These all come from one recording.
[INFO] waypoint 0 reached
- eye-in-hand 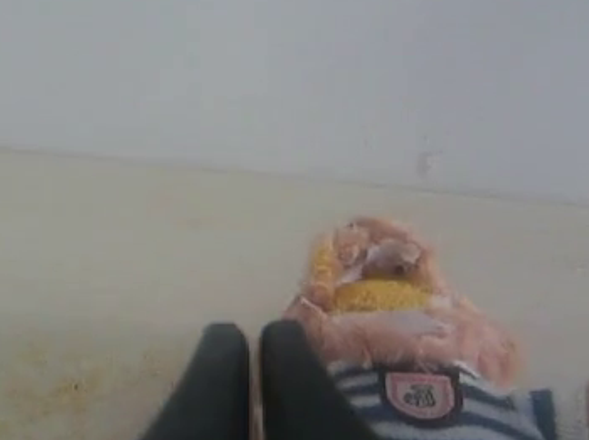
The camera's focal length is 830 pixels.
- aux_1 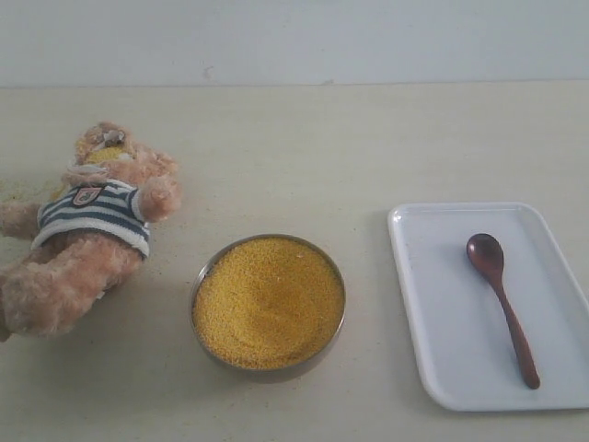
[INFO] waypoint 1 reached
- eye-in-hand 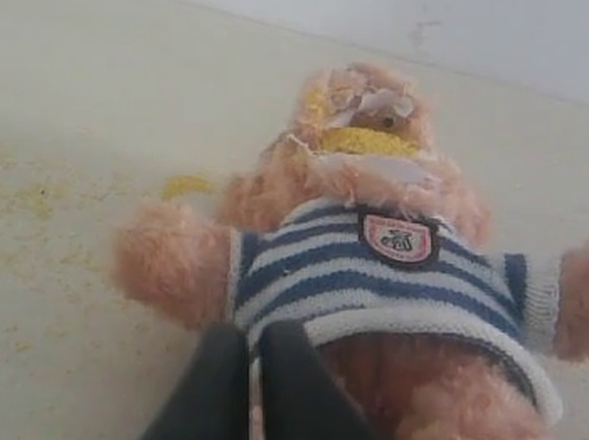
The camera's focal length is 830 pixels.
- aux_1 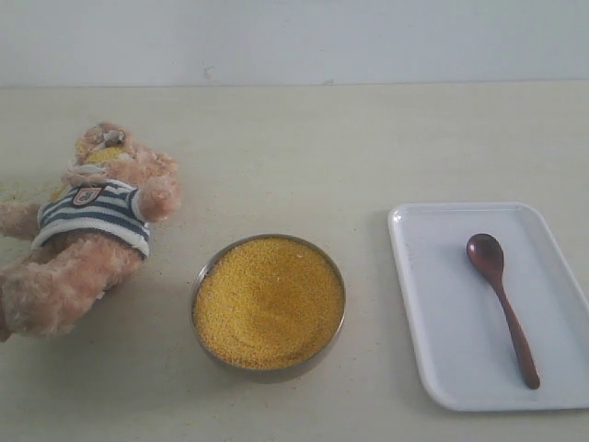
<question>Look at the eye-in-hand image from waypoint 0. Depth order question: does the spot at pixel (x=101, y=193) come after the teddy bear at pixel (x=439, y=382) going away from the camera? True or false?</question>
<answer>True</answer>
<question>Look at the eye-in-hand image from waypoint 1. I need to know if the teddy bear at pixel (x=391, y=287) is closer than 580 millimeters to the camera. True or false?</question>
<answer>True</answer>
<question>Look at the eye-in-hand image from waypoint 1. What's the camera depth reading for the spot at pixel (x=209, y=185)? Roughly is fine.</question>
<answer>Roughly 468 millimeters</answer>
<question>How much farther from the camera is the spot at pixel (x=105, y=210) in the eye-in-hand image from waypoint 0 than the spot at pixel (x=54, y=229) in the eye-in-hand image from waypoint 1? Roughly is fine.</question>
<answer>214 millimeters</answer>
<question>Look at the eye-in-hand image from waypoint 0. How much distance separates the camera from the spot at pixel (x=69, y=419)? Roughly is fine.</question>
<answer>Roughly 414 millimeters</answer>
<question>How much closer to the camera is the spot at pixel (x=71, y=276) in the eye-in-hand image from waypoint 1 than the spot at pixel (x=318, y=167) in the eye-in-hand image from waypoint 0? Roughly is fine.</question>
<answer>329 millimeters</answer>
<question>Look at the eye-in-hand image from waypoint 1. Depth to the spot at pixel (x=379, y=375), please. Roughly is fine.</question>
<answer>Roughly 279 millimeters</answer>
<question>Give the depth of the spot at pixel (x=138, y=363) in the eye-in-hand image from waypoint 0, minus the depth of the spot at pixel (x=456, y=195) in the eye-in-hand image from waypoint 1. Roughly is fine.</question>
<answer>85 millimeters</answer>
